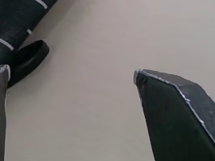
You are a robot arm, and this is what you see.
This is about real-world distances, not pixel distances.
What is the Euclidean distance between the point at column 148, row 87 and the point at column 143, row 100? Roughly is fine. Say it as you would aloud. Six millimetres.
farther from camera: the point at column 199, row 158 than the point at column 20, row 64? No.
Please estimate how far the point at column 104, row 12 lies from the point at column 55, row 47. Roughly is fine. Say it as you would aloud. Forty-three millimetres.
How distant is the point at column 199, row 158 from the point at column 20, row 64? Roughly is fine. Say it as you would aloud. One hundred fifty-one millimetres.
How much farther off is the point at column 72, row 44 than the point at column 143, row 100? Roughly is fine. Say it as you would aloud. One hundred ten millimetres.
